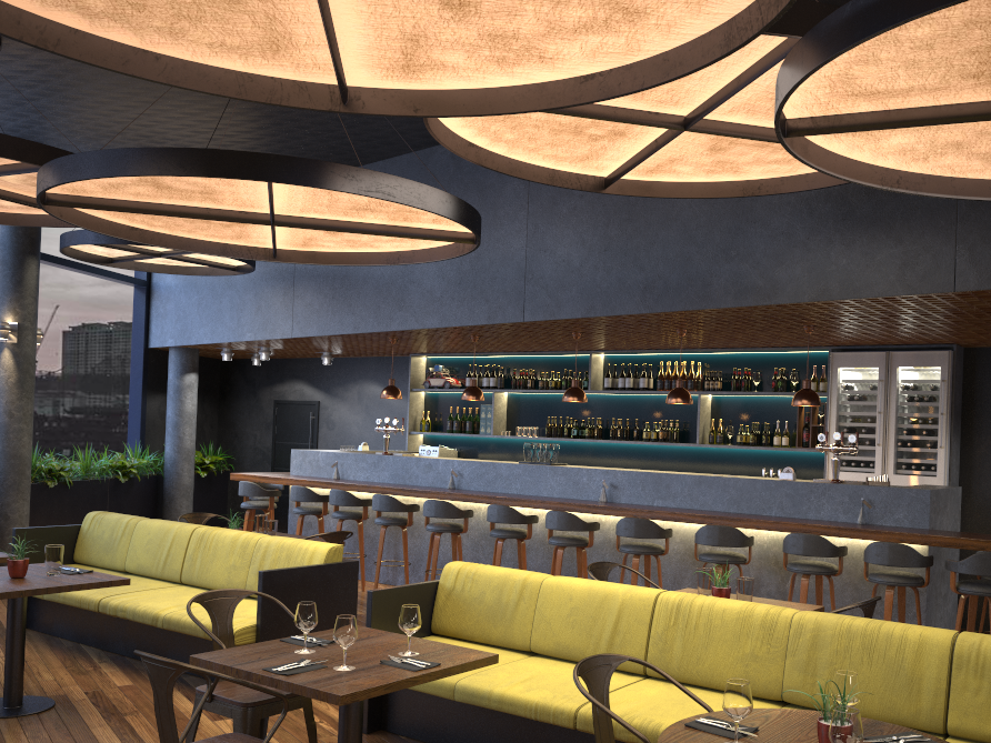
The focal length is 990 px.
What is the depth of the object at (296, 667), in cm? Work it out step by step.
Endpoints: (270, 672), (326, 661)
Actual size ≈ 22.4 cm
Size in the image = √((326 - 270)² + (672 - 661)²) = 57 px
Depth = focal length · actual size / size in the image = 990 · 22.4 / 57 = 389.1 cm
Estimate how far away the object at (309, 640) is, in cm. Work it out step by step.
Endpoints: (280, 639), (333, 644)
Actual size ≈ 23.3 cm
Size in the image = √((333 - 280)² + (644 - 639)²) = 53 px
Depth = focal length · actual size / size in the image = 990 · 23.3 / 53 = 435.2 cm
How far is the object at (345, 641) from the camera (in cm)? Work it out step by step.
Endpoints: (345, 614), (345, 671)
Actual size ≈ 22.9 cm
Size in the image = 671 - 614 = 57 px
Depth = focal length · actual size / size in the image = 990 · 22.9 / 57 = 397.7 cm
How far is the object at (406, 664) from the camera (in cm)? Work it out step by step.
Endpoints: (380, 661), (440, 664)
Actual size ≈ 24.6 cm
Size in the image = √((440 - 380)² + (664 - 661)²) = 60 px
Depth = focal length · actual size / size in the image = 990 · 24.6 / 60 = 405.9 cm
